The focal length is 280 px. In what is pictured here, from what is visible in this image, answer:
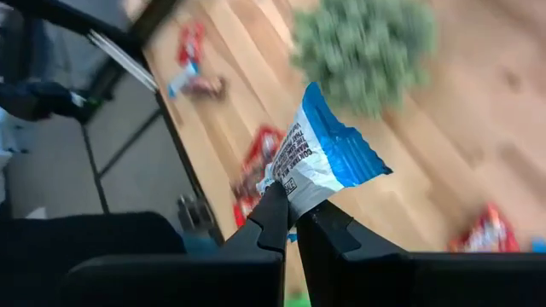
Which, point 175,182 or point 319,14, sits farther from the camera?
point 175,182

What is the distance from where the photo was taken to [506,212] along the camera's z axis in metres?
0.28

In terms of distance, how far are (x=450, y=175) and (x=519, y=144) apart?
69mm

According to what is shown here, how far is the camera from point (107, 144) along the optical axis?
7.231ft

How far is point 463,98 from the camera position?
312 millimetres

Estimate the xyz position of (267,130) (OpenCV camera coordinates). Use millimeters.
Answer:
(-7, -34, 443)

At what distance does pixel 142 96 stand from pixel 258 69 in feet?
5.91

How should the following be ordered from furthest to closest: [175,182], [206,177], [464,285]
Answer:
[175,182] > [206,177] > [464,285]

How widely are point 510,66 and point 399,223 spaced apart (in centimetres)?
20.8

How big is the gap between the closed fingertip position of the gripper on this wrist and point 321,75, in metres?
0.20

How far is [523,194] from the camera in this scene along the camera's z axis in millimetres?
279

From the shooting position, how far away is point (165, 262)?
0.04 m

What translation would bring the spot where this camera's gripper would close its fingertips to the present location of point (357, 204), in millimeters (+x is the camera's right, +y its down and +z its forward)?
(102, 51, 255)

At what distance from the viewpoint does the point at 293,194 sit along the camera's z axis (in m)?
0.09

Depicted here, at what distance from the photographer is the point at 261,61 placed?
464 millimetres

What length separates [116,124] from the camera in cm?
216.2

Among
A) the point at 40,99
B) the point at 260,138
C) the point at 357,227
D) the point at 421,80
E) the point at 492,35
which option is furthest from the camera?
the point at 40,99

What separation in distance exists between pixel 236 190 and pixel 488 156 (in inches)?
13.07

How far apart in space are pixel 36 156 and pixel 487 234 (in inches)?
153.08

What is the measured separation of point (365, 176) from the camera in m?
0.08

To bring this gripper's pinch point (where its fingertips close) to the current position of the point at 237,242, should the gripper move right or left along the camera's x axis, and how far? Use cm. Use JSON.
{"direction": "left", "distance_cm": 1.8}

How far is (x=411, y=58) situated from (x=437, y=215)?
18.0 centimetres

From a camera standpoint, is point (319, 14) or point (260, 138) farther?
point (260, 138)

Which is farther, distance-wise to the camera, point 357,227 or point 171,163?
point 171,163

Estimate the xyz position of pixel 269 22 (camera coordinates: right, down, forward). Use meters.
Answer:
(-0.004, -0.216, 0.462)

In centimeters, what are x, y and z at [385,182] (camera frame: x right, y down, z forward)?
(14.3, 3.9, 34.9)

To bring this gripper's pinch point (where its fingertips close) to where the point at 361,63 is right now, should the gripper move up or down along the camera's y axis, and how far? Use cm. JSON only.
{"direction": "up", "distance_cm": 9.9}
